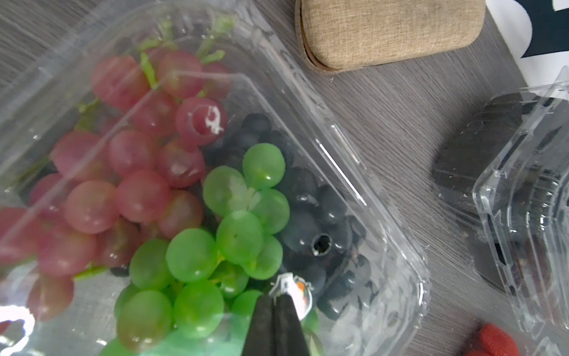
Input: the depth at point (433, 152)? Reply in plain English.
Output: Point (433, 152) sits about 0.264m away.
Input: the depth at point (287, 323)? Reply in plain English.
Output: Point (287, 323) sits about 0.081m away.
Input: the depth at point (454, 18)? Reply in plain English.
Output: Point (454, 18) sits about 0.186m away.
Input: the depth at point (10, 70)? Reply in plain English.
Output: Point (10, 70) sits about 0.113m away.
